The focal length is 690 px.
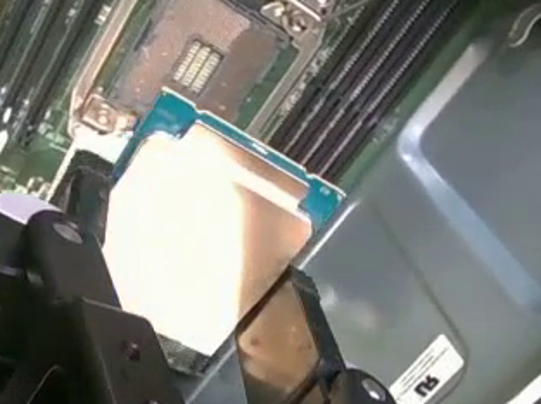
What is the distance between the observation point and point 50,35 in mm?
258

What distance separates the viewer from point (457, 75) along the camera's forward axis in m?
0.30

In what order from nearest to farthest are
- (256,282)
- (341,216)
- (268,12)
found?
(256,282) → (268,12) → (341,216)

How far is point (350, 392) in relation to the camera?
0.12 meters

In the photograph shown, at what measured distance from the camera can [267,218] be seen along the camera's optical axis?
0.471ft

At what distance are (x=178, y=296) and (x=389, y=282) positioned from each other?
139 millimetres

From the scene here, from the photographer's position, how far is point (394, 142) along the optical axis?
311 mm

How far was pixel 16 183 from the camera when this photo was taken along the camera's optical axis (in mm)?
286

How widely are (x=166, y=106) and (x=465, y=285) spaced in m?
0.14

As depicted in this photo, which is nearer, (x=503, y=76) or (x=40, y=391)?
(x=40, y=391)

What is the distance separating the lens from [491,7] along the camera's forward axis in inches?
11.43

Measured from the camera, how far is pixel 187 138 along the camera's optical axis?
0.13 metres

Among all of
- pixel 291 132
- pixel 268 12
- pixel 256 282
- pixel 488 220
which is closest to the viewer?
pixel 256 282

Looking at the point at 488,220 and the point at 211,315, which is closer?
the point at 211,315

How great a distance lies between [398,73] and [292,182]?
170mm

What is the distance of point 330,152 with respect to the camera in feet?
1.01

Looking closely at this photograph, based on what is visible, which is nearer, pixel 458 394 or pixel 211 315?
pixel 211 315

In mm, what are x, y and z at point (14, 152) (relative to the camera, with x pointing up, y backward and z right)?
(21, -279, -108)

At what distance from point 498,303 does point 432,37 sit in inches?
4.71

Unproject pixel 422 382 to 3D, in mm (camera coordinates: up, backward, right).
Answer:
(-61, -232, 50)

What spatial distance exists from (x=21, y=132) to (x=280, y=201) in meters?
0.16

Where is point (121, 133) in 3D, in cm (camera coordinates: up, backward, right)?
(2.8, -27.7, -6.1)

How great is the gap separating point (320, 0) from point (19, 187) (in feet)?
0.47
